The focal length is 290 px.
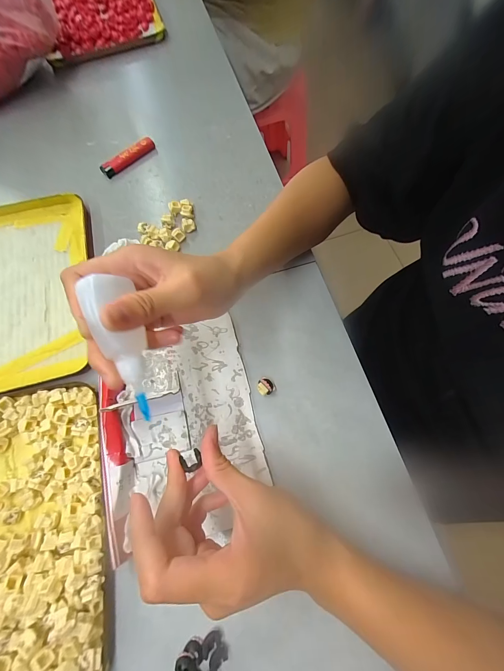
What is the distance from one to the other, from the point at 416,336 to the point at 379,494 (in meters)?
0.26

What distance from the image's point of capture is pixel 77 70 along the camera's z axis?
0.47m

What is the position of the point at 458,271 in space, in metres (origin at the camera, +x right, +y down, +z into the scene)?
(0.182, -0.057, 0.258)

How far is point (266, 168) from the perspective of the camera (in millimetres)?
381

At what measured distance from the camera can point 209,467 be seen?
0.621 feet

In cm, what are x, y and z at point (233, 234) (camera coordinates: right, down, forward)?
(-2.3, -12.4, 35.9)

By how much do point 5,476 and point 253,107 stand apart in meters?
1.00

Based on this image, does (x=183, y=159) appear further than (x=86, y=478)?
Yes

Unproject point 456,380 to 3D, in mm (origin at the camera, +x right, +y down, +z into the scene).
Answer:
(296, 65, 425)

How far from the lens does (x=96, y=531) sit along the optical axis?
0.777 feet

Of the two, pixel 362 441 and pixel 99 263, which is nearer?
pixel 99 263

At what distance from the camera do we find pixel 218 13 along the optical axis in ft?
2.32

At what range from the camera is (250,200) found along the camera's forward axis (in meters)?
0.37

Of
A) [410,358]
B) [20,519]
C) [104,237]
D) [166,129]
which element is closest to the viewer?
[20,519]

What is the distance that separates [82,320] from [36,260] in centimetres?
24.6

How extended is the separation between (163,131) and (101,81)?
0.453ft

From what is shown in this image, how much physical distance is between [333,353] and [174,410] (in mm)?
165

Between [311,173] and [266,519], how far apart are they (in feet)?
1.01

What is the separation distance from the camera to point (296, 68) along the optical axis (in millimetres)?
800

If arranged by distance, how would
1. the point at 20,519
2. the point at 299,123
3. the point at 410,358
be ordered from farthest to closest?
the point at 299,123
the point at 410,358
the point at 20,519

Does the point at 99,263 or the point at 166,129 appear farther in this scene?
the point at 166,129

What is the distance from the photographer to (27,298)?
32.9cm

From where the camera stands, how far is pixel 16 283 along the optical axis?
1.102 feet
